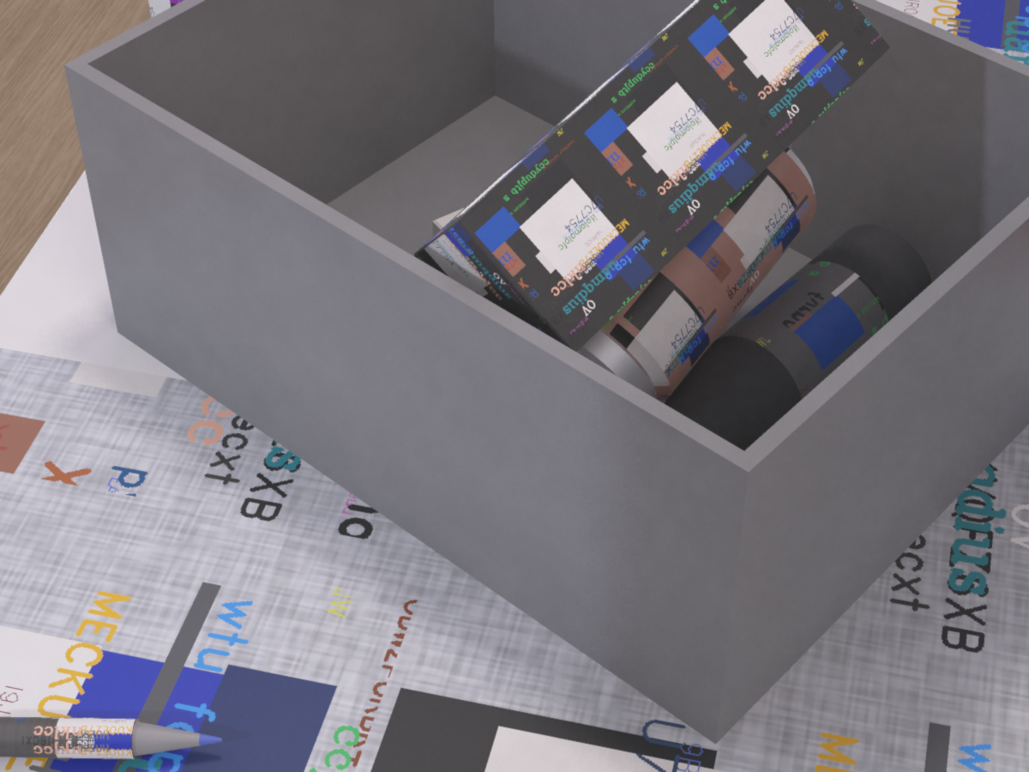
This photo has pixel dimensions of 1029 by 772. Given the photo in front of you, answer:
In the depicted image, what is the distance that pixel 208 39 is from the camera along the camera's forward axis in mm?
941

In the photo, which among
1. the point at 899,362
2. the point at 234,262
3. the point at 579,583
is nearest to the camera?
the point at 899,362

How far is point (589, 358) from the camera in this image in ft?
2.79

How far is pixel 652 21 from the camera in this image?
102.7cm

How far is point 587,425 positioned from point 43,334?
0.38m

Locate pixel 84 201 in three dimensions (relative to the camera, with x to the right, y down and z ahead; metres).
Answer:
(-0.248, -0.107, 1.085)

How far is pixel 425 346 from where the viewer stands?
0.80 m

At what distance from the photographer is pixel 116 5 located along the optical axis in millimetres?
2927

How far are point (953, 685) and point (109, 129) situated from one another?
466 mm

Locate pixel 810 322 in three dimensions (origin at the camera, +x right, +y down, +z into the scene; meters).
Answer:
(0.144, -0.031, 0.915)

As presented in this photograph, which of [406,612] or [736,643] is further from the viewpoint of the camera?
[406,612]

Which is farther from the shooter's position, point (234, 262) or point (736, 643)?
point (234, 262)

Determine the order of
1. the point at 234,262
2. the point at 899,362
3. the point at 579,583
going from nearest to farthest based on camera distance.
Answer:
the point at 899,362, the point at 579,583, the point at 234,262

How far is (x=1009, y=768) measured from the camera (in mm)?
801

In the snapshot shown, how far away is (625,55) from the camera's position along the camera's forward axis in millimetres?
1056

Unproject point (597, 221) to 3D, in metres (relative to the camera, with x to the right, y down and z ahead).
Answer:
(0.034, -0.068, 0.776)

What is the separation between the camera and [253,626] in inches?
33.78

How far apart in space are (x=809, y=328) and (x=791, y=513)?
0.19m

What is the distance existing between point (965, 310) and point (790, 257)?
0.834ft

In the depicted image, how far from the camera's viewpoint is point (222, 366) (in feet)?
3.08

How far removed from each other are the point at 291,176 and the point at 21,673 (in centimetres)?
33.2

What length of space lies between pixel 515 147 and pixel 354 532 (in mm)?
312
